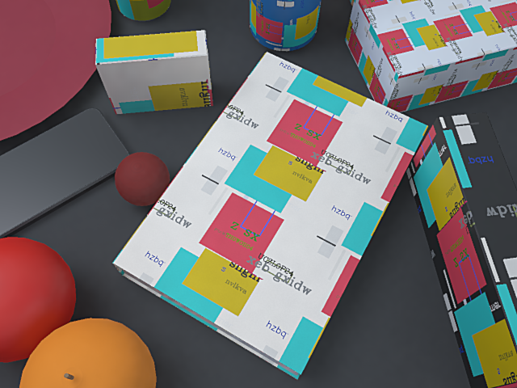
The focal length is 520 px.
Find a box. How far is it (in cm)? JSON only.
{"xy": [155, 71], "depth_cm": 42.2}
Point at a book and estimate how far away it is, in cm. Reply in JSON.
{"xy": [274, 211], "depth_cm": 39.7}
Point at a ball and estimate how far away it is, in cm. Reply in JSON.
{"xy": [141, 179], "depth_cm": 39.5}
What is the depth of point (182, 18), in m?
0.52
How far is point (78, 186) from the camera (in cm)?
42.8
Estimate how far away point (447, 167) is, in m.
0.36
